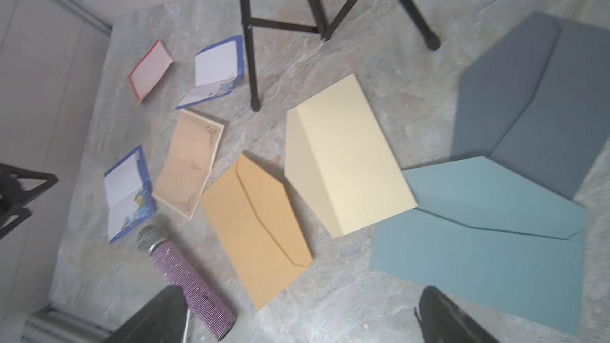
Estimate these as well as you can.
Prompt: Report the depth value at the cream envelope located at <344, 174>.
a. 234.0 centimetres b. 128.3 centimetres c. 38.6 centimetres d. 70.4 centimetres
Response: c. 38.6 centimetres

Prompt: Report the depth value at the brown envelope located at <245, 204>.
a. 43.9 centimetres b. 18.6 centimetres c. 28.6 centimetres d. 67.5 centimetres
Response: a. 43.9 centimetres

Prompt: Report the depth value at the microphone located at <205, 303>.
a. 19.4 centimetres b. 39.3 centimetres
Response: b. 39.3 centimetres

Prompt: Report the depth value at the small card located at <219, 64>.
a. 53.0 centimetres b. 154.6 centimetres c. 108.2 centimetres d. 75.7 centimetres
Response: a. 53.0 centimetres

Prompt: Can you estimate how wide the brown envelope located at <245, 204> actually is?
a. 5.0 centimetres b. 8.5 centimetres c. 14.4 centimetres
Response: c. 14.4 centimetres

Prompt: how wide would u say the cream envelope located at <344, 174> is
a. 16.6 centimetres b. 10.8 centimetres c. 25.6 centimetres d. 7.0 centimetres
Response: a. 16.6 centimetres

